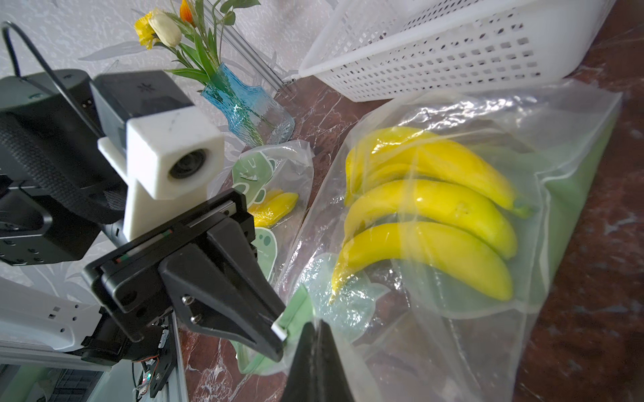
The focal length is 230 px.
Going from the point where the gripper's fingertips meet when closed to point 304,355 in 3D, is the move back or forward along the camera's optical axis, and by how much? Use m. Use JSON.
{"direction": "back", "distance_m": 0.021}

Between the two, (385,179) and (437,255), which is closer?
(437,255)

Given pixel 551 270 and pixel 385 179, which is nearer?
pixel 551 270

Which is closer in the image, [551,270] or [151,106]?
[151,106]

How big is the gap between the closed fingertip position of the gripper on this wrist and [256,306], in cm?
5.3

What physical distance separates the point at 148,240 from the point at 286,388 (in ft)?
0.393

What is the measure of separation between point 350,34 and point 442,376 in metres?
0.446

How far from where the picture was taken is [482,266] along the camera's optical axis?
15.0cm

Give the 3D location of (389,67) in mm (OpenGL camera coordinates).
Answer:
(86, 144, -259)

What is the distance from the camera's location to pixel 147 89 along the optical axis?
93 millimetres

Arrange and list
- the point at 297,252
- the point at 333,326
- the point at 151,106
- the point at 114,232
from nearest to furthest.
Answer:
the point at 151,106 → the point at 114,232 → the point at 333,326 → the point at 297,252

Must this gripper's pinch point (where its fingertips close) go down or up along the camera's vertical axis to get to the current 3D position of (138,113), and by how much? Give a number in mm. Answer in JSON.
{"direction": "up", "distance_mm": 82}

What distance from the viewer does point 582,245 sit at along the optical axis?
14.2 cm

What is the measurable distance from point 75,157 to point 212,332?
13.4cm

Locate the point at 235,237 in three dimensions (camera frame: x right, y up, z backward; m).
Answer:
(-0.051, -0.021, -0.148)

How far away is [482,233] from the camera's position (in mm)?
158

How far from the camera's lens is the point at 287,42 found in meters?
0.676

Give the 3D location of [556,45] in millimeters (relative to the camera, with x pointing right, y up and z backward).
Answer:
(171, 103, -160)

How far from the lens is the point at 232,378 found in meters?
0.303

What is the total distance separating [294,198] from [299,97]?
1.232ft

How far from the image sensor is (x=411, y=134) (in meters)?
0.204

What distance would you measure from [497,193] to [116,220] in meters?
0.279

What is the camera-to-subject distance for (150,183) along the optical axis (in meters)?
0.093

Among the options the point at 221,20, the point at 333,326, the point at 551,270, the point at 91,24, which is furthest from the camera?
the point at 91,24

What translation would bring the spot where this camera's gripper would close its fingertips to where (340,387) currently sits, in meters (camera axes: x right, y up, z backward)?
(0.006, 0.003, 0.033)

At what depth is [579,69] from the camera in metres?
0.187

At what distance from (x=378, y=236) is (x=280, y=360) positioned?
0.405 ft
